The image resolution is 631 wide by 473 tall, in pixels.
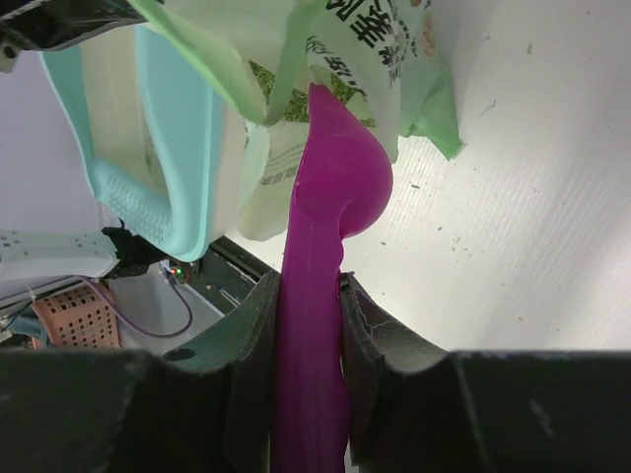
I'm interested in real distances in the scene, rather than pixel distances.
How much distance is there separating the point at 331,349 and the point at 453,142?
1.039ft

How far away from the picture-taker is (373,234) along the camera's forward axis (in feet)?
1.520

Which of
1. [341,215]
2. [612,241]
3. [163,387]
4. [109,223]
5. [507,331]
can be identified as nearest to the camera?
[163,387]

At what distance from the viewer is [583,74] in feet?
0.972

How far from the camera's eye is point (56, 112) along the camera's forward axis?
781 millimetres

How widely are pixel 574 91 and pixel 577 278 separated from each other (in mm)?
160

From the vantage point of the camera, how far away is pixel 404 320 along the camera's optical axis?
0.472 metres

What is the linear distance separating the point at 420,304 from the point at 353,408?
1.222 feet

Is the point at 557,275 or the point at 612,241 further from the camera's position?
the point at 557,275

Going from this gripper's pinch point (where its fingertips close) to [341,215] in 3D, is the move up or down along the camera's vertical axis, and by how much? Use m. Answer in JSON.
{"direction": "up", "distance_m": 0.026}

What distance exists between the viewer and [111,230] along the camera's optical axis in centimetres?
65.0

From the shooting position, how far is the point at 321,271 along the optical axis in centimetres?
13.2

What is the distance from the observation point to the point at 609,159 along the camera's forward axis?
30.1 centimetres

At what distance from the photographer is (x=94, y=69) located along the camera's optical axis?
2.012 ft

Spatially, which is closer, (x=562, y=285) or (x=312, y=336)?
(x=312, y=336)

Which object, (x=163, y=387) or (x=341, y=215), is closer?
(x=163, y=387)

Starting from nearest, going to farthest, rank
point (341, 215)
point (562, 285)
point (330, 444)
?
point (330, 444)
point (341, 215)
point (562, 285)

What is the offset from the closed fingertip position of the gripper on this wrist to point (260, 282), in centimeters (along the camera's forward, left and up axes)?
(-1.9, 1.7, 0.2)

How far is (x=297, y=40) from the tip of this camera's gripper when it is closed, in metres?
0.107

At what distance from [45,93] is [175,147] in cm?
51.2

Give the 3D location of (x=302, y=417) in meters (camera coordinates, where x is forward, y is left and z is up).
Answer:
(0.098, 0.003, -0.046)

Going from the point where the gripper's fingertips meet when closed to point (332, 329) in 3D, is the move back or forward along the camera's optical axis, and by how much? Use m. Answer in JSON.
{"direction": "back", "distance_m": 0.035}

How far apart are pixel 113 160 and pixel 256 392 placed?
70.3cm

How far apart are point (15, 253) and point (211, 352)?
53.6 centimetres

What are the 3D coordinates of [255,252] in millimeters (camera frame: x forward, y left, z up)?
(615, 95, -24)

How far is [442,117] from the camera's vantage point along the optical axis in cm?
36.7

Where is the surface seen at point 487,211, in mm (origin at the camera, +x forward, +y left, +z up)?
(371, -167, 26)
